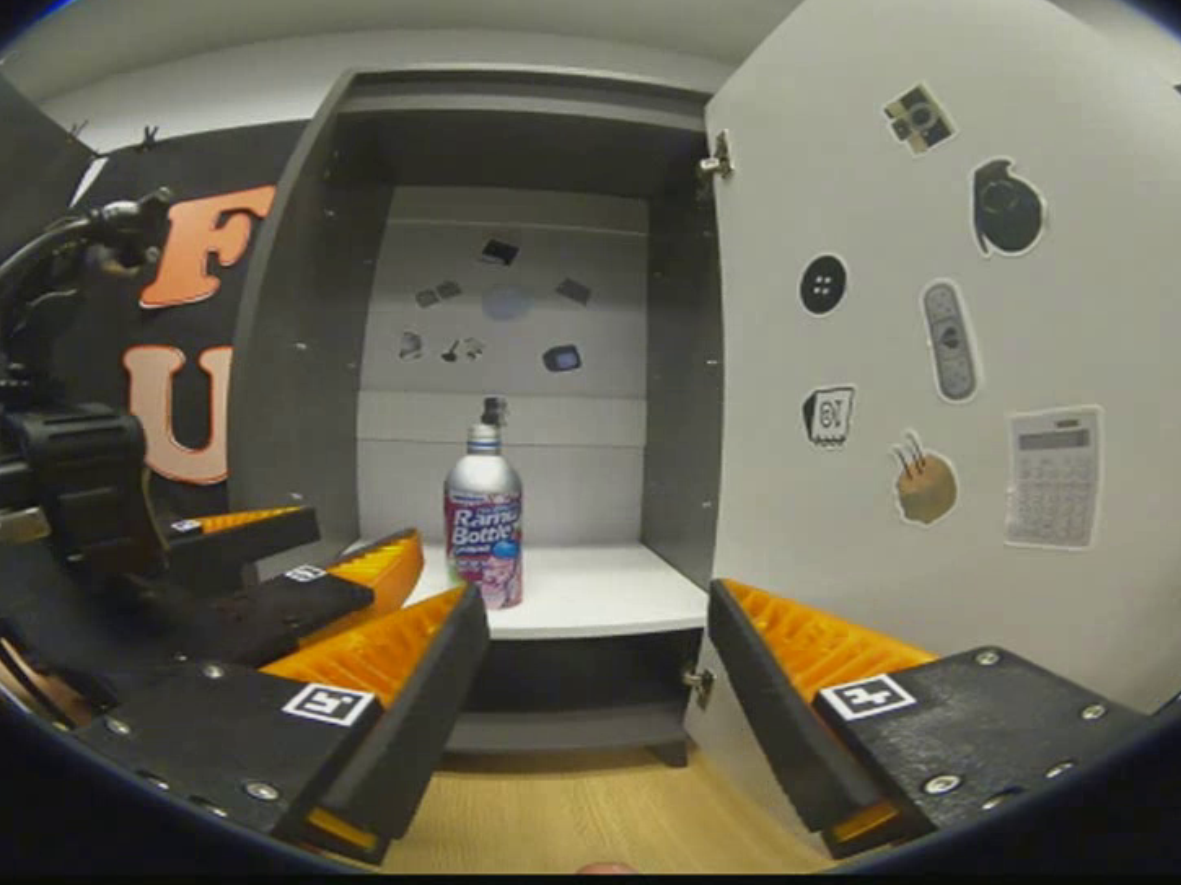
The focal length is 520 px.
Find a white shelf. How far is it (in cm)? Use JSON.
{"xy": [597, 592], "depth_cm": 47.3}
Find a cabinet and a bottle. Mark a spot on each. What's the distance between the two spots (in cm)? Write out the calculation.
Cabinet: at (310, 279), depth ≈ 40.6 cm
Bottle: at (484, 523), depth ≈ 39.8 cm
Offset in the image plane ≈ 28.6 cm
Depth offset = 40.6 - 39.8 = 0.8 cm
Straight-line distance = √(offset in the image plane² + depth offset²) = √(28.6² + 0.8²) = 28.6 cm
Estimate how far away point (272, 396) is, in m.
0.351
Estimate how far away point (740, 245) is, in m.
0.373
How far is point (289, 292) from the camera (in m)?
0.362
